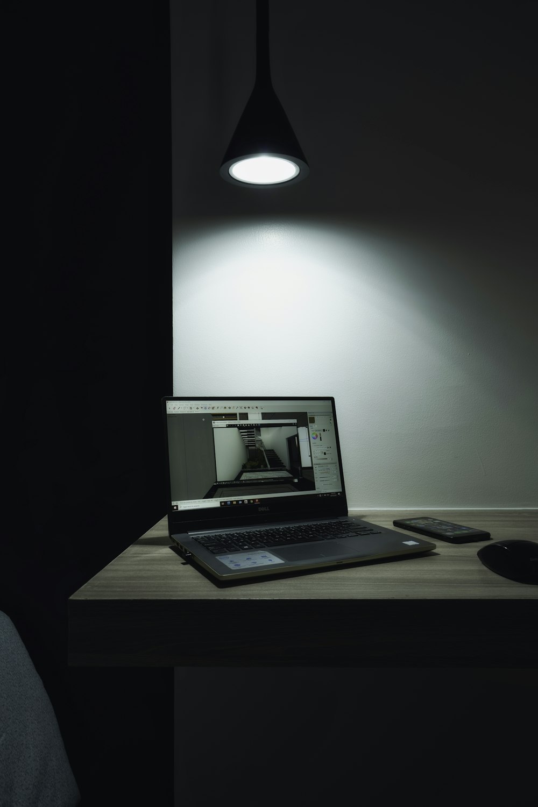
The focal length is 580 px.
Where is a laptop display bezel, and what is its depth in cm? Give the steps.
Pixel: (254, 511)
Opposite edges: (167, 486), (342, 484)
Apparent span = sqrt((342 - 167)**2 + (486 - 484)**2) = 175 px
Physical span ~ 30.0 cm
Depth = focal length * physical span / apparent span = 580 * 30.0 / 175 = 99.4 cm
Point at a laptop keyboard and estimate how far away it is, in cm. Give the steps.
Pixel: (281, 536)
Opposite edges: (195, 539), (380, 529)
Apparent span = sqrt((380 - 195)**2 + (539 - 529)**2) = 185 px
Physical span ~ 28.3 cm
Depth = focal length * physical span / apparent span = 580 * 28.3 / 185 = 88.7 cm
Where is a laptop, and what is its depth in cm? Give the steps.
Pixel: (264, 488)
Opposite edges: (164, 430), (428, 551)
Apparent span = sqrt((428 - 164)**2 + (551 - 430)**2) = 290 px
Physical span ~ 49.3 cm
Depth = focal length * physical span / apparent span = 580 * 49.3 / 290 = 98.6 cm
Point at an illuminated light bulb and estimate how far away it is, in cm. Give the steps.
Pixel: (264, 170)
Opposite edges: (228, 170), (298, 169)
Apparent span = sqrt((298 - 228)**2 + (170 - 169)**2) = 70 px
Physical span ~ 13.3 cm
Depth = focal length * physical span / apparent span = 580 * 13.3 / 70 = 110.2 cm
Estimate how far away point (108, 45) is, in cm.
115.6
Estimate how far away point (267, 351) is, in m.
1.20
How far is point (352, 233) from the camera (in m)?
1.21
